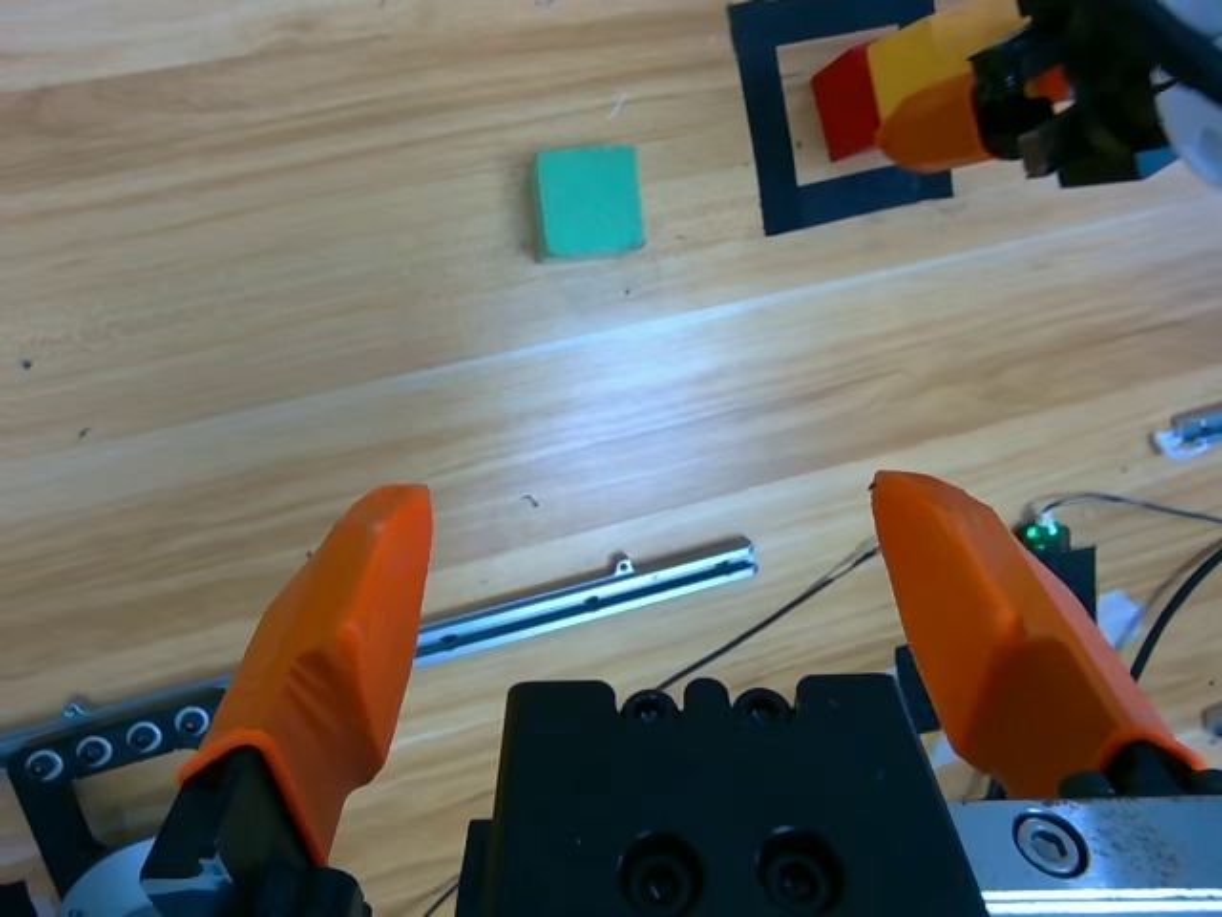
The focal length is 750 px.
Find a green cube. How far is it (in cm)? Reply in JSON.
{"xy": [585, 201], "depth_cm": 29.8}
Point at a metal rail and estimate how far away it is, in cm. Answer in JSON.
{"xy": [585, 595], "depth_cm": 36.0}
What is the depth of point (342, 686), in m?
0.10
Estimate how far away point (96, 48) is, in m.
0.29
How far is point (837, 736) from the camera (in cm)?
7.1
